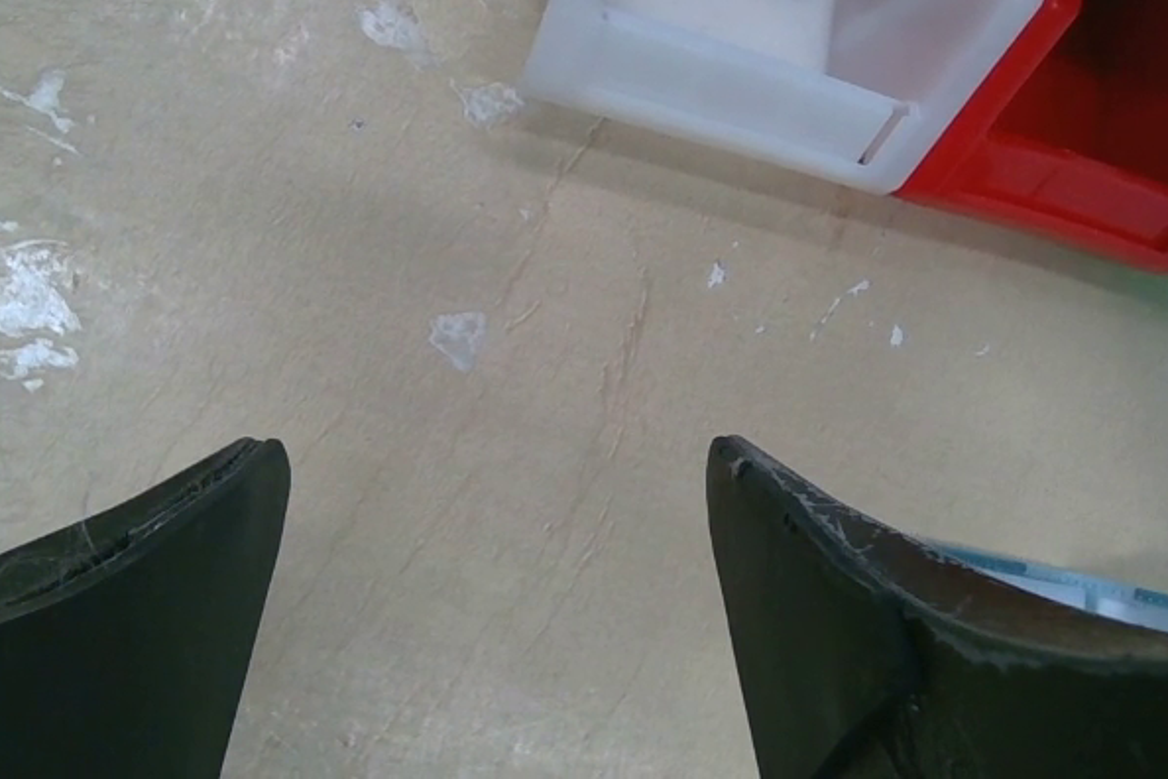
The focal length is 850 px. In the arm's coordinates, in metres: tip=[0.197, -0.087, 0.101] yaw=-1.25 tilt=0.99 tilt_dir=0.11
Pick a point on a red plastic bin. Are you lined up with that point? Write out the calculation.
Red plastic bin: at (1141, 124)
Going straight down, the gripper lands at: (409, 444)
Error right in the image ≈ 0.249 m
Error up in the image ≈ 0.110 m
Image right, in the arm's axes = (cos(yaw), sin(yaw)) = (cos(-1.25), sin(-1.25)) = (0.315, -0.949)
Image up, in the arm's axes = (-sin(yaw), cos(yaw)) = (0.949, 0.315)
Move = error right × image right + error up × image up = 0.249 × (0.315, -0.949) + 0.110 × (0.949, 0.315) = (0.183, -0.202) m
Goal = tip + move = (0.197, -0.087) + (0.183, -0.202) = (0.380, -0.289) m
Length of the move = √(0.183² + (-0.202)²) = 0.273 m
Lined up (within 0.02 m)? 0.273 ≥ 0.02, so no
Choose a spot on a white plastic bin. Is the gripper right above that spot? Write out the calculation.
White plastic bin: at (817, 75)
Going straight down, the gripper lands at: (409, 444)
Error right in the image ≈ 0.101 m
Error up in the image ≈ 0.100 m
Image right, in the arm's axes = (cos(yaw), sin(yaw)) = (cos(-1.25), sin(-1.25)) = (0.315, -0.949)
Image up, in the arm's axes = (-sin(yaw), cos(yaw)) = (0.949, 0.315)
Move = error right × image right + error up × image up = 0.101 × (0.315, -0.949) + 0.100 × (0.949, 0.315) = (0.127, -0.064) m
Goal = tip + move = (0.197, -0.087) + (0.127, -0.064) = (0.324, -0.151) m
Length of the move = √(0.127² + (-0.064)²) = 0.142 m
Lined up (within 0.02 m)? 0.142 ≥ 0.02, so no
